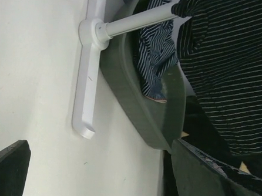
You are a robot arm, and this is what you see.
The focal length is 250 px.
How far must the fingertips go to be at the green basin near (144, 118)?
roughly 15.2 inches
